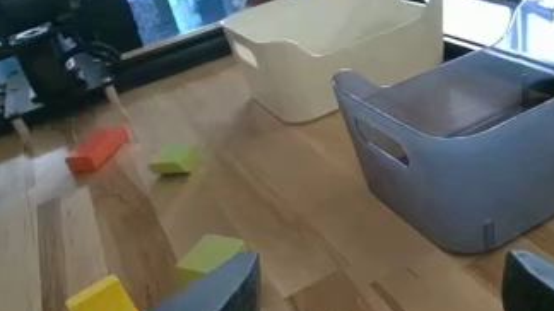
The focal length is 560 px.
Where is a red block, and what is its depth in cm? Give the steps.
Position in the image: (91, 154)
Endpoints: (73, 170), (122, 127)
Apparent span = sqrt((122 - 73)^2 + (170 - 127)^2) = 65 px
Physical span ≈ 6.4 cm
Distance = focal length * physical span / apparent span = 560 * 6.4 / 65 = 55.1 cm
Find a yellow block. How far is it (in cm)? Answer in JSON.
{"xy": [103, 308], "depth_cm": 30.6}
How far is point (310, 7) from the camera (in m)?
0.60
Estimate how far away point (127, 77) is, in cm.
69.9
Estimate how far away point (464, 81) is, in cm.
42.6
